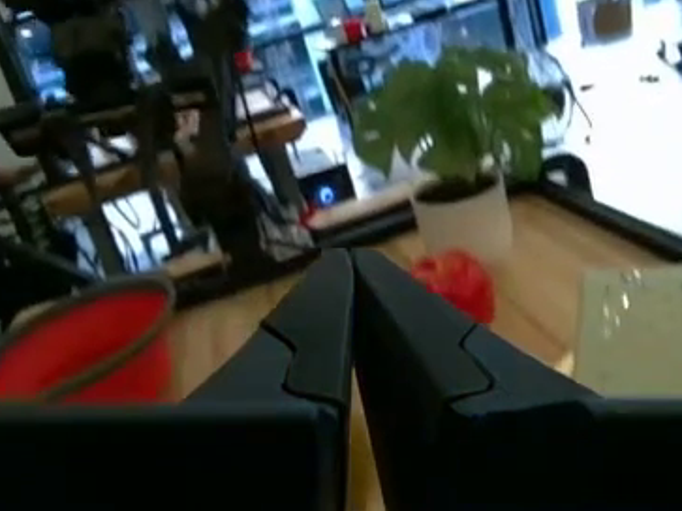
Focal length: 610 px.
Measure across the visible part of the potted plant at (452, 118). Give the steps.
Actual size ≈ 19.8 cm
Edge pixels: (424, 242), (468, 49)
Size in pixels = √((468 − 424)² + (242 − 49)²) = 198 px
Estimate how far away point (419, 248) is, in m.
0.713
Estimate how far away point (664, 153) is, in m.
2.965
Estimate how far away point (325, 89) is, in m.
4.530
